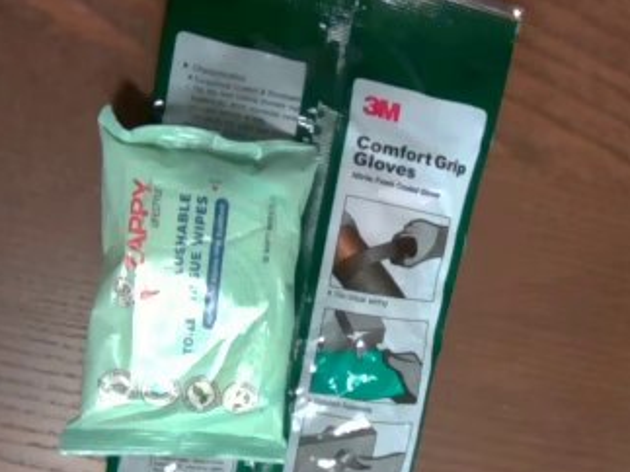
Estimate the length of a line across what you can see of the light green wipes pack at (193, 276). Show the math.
Real span: about 12.4 cm
Edge pixels: (172, 453), (211, 134)
Span in the image = sqrt((211 - 172)^2 + (453 - 134)^2) = 321 px
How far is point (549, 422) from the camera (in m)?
0.331
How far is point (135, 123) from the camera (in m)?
0.244
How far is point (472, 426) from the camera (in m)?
0.319
